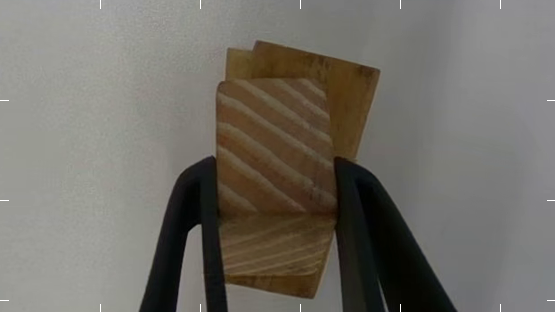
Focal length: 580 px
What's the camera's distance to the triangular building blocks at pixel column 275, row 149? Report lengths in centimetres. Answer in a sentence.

The triangular building blocks at pixel column 275, row 149 is at a depth of 11.9 cm.

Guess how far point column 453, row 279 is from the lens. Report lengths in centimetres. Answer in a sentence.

The depth of point column 453, row 279 is 19.3 cm.

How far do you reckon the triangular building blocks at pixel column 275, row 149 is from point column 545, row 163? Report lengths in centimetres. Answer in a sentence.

As the crow flies, the triangular building blocks at pixel column 275, row 149 to point column 545, row 163 is 10.9 cm.

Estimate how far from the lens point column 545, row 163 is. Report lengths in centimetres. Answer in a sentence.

The distance between the lens and point column 545, row 163 is 18.7 cm.

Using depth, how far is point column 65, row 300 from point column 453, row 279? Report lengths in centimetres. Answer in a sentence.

In the real scene, point column 65, row 300 and point column 453, row 279 are separated by 12.9 cm, point to point.

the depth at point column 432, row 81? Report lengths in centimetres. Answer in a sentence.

From the viewpoint of this photo, point column 432, row 81 is 17.9 cm away.

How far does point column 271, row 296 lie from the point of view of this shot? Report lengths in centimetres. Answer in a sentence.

The distance between the lens and point column 271, row 296 is 18.8 cm.

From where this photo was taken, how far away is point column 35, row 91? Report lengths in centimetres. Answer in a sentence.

From the lens, point column 35, row 91 is about 16.9 cm away.

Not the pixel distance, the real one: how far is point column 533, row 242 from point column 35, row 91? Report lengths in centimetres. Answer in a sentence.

The Euclidean distance from point column 533, row 242 to point column 35, row 91 measures 16.5 cm.

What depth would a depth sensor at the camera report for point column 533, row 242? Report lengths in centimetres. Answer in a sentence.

Point column 533, row 242 has a depth from the camera of 19.2 cm.

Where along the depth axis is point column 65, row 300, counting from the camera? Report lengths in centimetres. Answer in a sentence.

The distance from the camera to point column 65, row 300 is 18.3 cm.

